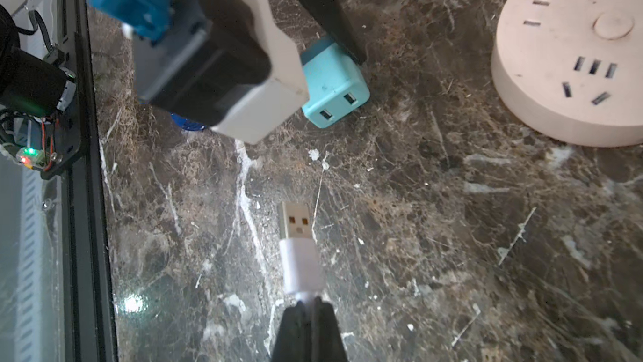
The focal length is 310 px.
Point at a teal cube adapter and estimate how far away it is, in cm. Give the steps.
Position in the image: (339, 91)
Opposite edges: (305, 51), (347, 114)
Apparent size = sqrt((347 - 305)^2 + (114 - 51)^2) = 76 px
Physical size ≈ 4.7 cm
Depth = focal length * physical size / apparent size = 310 * 4.7 / 76 = 19.2 cm
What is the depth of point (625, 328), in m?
0.144
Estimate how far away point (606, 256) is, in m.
0.154
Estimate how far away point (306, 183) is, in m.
0.233
